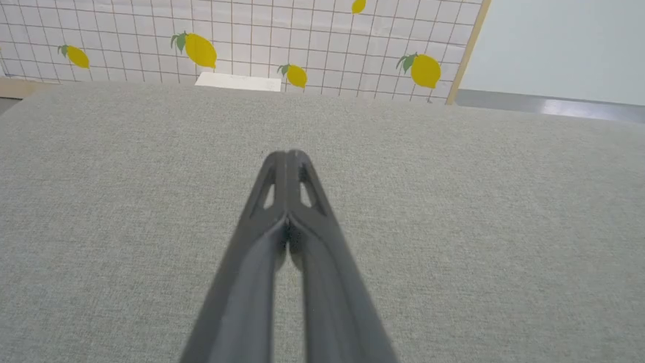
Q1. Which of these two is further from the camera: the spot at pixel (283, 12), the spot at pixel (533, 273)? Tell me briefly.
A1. Farther: the spot at pixel (283, 12)

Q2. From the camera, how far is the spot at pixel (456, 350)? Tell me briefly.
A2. It's about 22.2cm away.

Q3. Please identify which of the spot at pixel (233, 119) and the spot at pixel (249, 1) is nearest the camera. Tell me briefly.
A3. the spot at pixel (233, 119)

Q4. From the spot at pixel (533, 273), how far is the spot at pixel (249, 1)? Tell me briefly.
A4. About 76.4cm, straight-line.

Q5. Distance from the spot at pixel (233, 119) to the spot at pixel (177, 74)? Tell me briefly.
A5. That's roughly 63.7cm.

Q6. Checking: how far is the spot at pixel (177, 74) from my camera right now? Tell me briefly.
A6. The spot at pixel (177, 74) sits about 88.6cm away.

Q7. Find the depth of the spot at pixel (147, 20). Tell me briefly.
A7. The camera is 79.0cm from the spot at pixel (147, 20).

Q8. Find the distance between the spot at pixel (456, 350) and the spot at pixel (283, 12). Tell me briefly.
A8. approx 77.7cm

